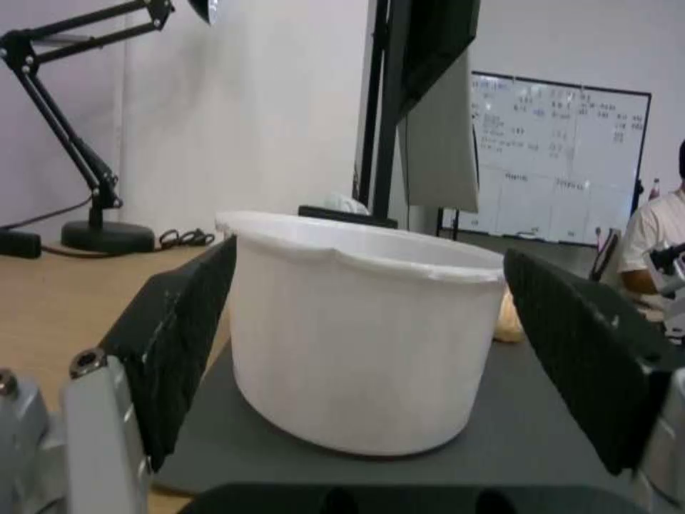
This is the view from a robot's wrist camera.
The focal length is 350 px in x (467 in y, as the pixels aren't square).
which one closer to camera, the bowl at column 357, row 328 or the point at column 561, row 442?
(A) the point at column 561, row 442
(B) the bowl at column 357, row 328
B
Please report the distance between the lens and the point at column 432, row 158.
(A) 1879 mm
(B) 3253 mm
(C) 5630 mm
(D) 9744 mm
A
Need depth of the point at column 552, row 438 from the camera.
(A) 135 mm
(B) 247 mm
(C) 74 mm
B
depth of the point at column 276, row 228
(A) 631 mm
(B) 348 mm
B
